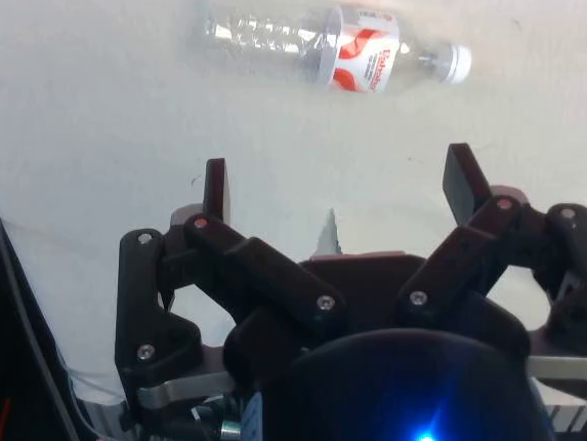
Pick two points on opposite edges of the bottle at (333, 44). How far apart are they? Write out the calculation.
Real size ≈ 22.9 cm
Opposite edges: (206, 23), (470, 68)
Size in pixels = √((470 - 206)² + (68 - 23)²) = 268 px
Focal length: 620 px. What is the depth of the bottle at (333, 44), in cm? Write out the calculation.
Distance from the camera = focal length × real size / size in pixels = 620 × 22.9 / 268 = 53.0 cm
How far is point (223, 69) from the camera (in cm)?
57.7
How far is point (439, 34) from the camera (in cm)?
55.8
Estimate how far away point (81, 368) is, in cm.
90.2
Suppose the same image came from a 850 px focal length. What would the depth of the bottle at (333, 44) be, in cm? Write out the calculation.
Distance from the camera = focal length × real size / size in pixels = 850 × 22.9 / 268 = 72.6 cm
